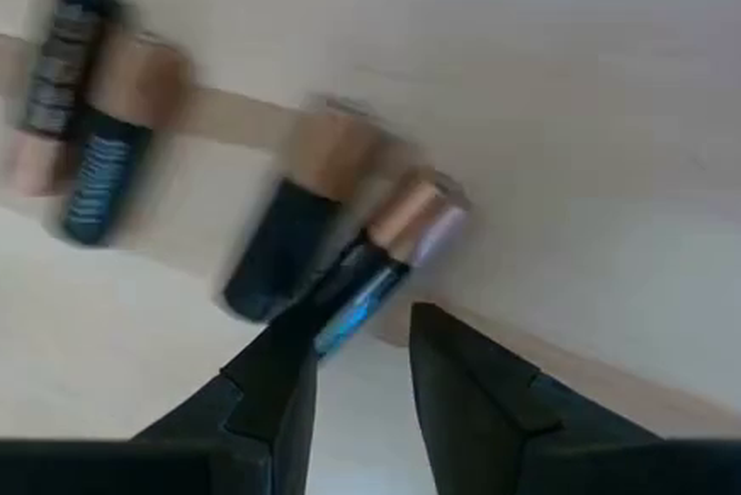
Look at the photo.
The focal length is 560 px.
**Question:** Filling the blank in 'the dark copper-ended battery near (85, 16) is to the ___ of the copper-tipped battery near (330, 148)', which word makes it true, right or left?
**Answer:** Left

**Question:** If you ran np.fliplr on the photo, which side would the dark copper-ended battery near (85, 16) appear on, left or right?
**Answer:** Right

